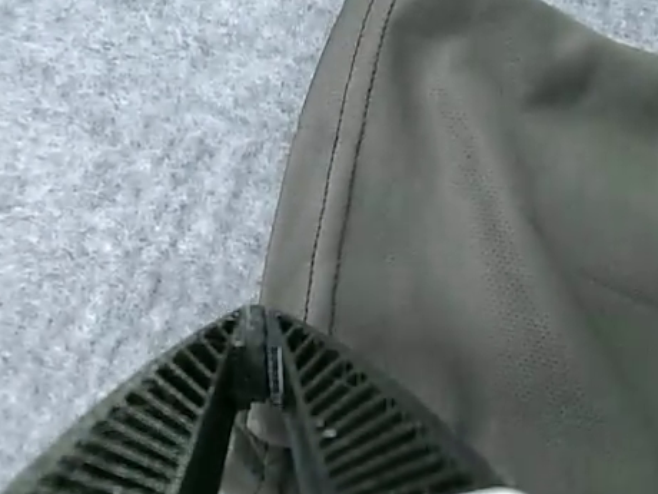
<question>how far away is point (92, 371) from the camera in this shot
Give it in cm. Digits only.</question>
<answer>15.9</answer>
<question>For this image, determine the depth of point (655, 325). Give it in cm. Digits only.</question>
<answer>17.0</answer>
<question>Tell me the distance from the viewpoint to point (77, 194). Give it in cm. Digits only.</question>
<answer>17.0</answer>
<question>Estimate depth: point (654, 3). Give it in cm. Digits only.</question>
<answer>21.0</answer>
<question>Depth reading at point (110, 37)? Give it in cm. Digits only.</question>
<answer>18.3</answer>
<question>Along the viewing direction, how far away is point (648, 351)? Give it in cm. Digits only.</question>
<answer>16.8</answer>
<question>Estimate the distance between the camera and point (594, 15). Give it in cm. Digits only.</question>
<answer>20.6</answer>
